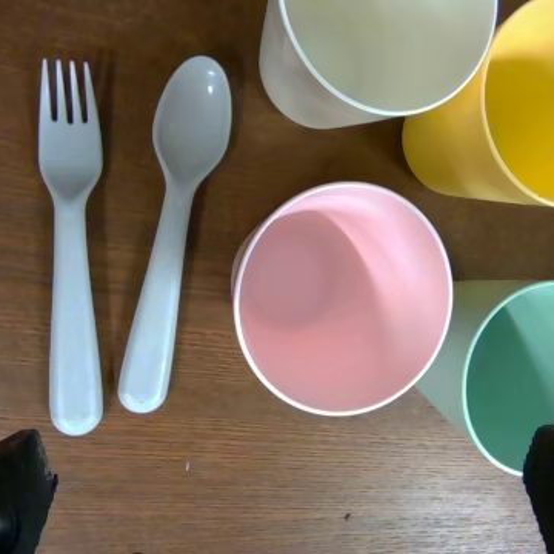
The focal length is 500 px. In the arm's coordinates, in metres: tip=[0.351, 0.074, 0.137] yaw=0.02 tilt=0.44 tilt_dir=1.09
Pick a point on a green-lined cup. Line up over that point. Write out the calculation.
Green-lined cup: at (533, 367)
Where the gripper would land: (246, 368)
Gap right in the image: about 0.141 m
Gap up in the image: about -0.017 m
Image right, in the arm's axes = (cos(yaw), sin(yaw)) = (cos(0.02), sin(0.02)) = (1.000, 0.020)
Image up, in the arm's axes = (-sin(yaw), cos(yaw)) = (-0.020, 1.000)
Move = gap right * image right + gap up * image up = 0.141 * (1.000, 0.020) + (-0.017) * (-0.020, 1.000) = (0.141, -0.014) m
New position = tip + move = (0.351, 0.074) + (0.141, -0.014) = (0.492, 0.060) m
Distance to move = sqrt(0.141^2 + (-0.014)^2) = 0.142 m
Already lined up (within 0.02 m)? 0.142 >= 0.02, so no
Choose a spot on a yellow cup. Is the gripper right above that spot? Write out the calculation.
Yellow cup: at (540, 139)
Where the gripper would land: (246, 368)
Gap right in the image: about 0.142 m
Gap up in the image: about 0.088 m
Image right, in the arm's axes = (cos(yaw), sin(yaw)) = (cos(0.02), sin(0.02)) = (1.000, 0.020)
Image up, in the arm's axes = (-sin(yaw), cos(yaw)) = (-0.020, 1.000)
Move = gap right * image right + gap up * image up = 0.142 * (1.000, 0.020) + 0.088 * (-0.020, 1.000) = (0.140, 0.091) m
New position = tip + move = (0.351, 0.074) + (0.140, 0.091) = (0.491, 0.165) m
Distance to move = sqrt(0.140^2 + 0.091^2) = 0.167 m
Lined up (within 0.02 m)? 0.167 >= 0.02, so no
